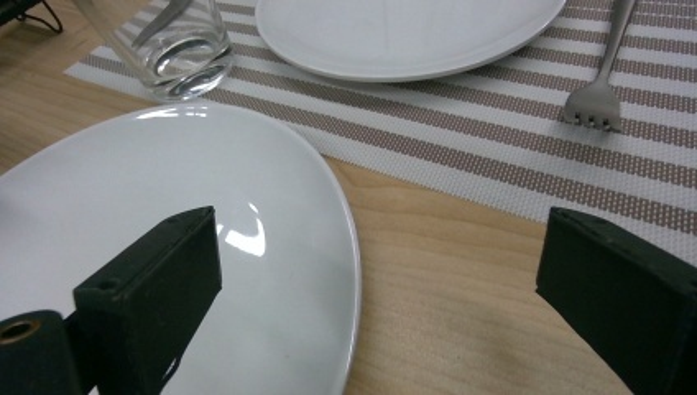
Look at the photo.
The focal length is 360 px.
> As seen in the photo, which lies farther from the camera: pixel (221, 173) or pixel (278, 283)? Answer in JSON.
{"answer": "pixel (221, 173)"}
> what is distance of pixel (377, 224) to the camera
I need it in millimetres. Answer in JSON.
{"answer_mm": 158}
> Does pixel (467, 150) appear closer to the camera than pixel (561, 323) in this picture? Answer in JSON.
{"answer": false}
